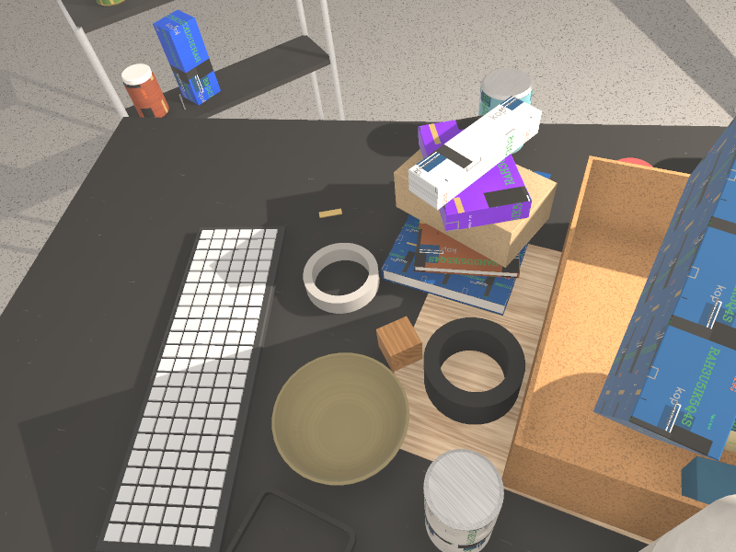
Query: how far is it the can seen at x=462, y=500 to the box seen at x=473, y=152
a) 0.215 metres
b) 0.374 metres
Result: b)
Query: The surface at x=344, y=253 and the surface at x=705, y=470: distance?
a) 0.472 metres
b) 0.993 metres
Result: a)
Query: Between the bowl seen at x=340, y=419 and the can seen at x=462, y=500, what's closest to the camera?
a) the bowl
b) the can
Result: b)
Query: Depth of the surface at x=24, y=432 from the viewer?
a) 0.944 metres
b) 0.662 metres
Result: b)
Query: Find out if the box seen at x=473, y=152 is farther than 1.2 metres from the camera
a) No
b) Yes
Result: a)
